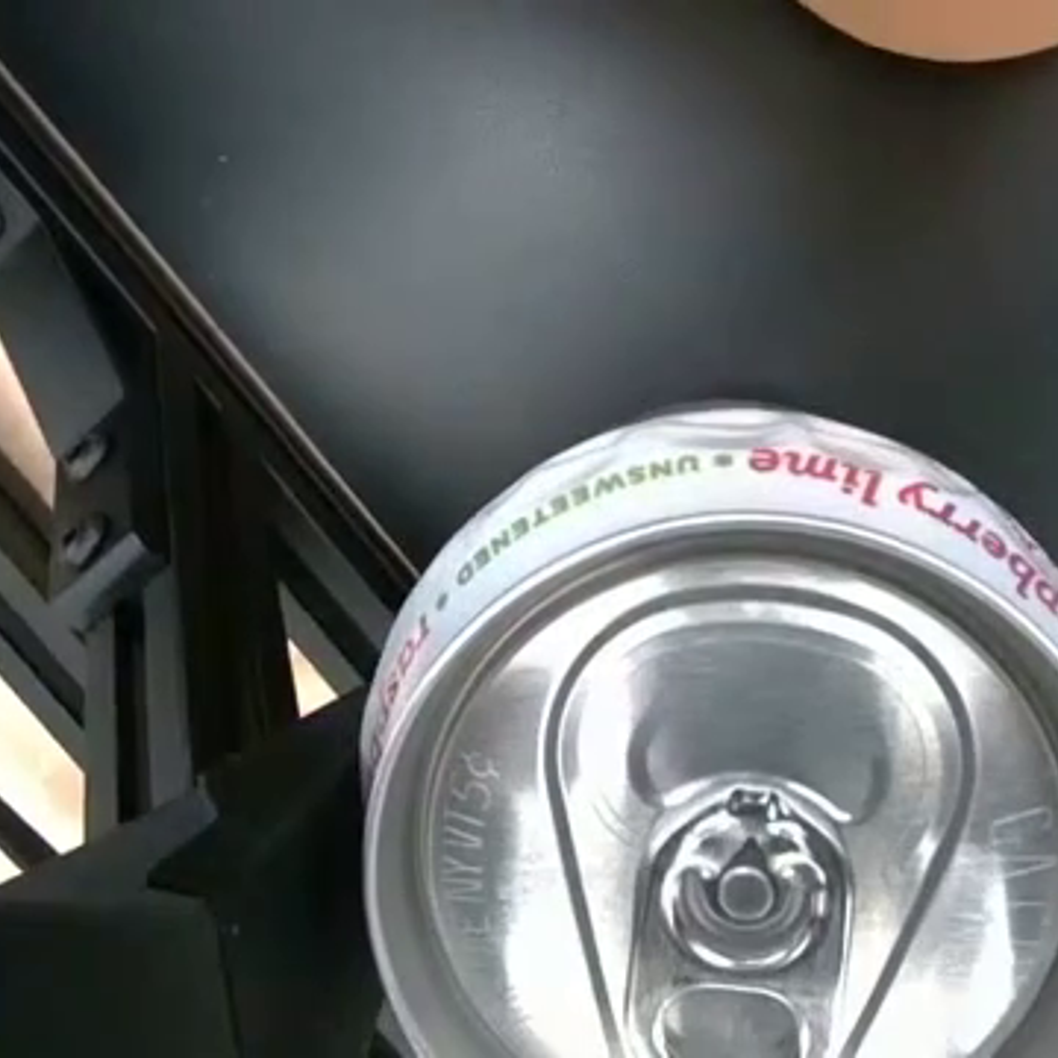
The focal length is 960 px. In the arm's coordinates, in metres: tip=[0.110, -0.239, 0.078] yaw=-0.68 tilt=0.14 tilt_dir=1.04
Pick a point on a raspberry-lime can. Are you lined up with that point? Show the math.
Raspberry-lime can: at (750, 780)
Where the gripper would land: (714, 704)
Gap right in the image ≈ 0.001 m
Gap up in the image ≈ 0.007 m, ignoring height (the point only appears below the landing spot because of the viewpoint)
Image right, in the arm's axes = (cos(yaw), sin(yaw)) = (cos(-0.68), sin(-0.68)) = (0.778, -0.629)
Image up, in the arm's axes = (-sin(yaw), cos(yaw)) = (0.629, 0.778)
Move = gap right * image right + gap up * image up = 0.001 * (0.778, -0.629) + 0.007 * (0.629, 0.778) = (0.005, 0.005) m
Target = tip + move = (0.110, -0.239) + (0.005, 0.005) = (0.115, -0.234) m
Length of the move = sqrt(0.005^2 + 0.005^2) = 0.007 m
Lined up (within 0.02 m)? 0.007 < 0.02, so yes
